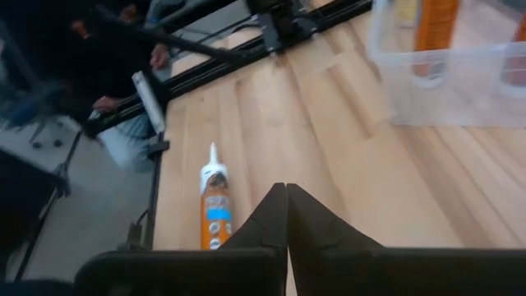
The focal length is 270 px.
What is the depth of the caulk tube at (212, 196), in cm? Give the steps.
True span ≈ 4.2 cm
Edges: (201, 196), (228, 196)
Span in the image = 228 - 201 = 27 px
Depth = focal length · true span / span in the image = 270 · 4.2 / 27 = 42.0 cm
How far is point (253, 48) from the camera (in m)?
0.664
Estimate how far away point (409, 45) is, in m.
0.498
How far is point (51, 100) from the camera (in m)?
0.657
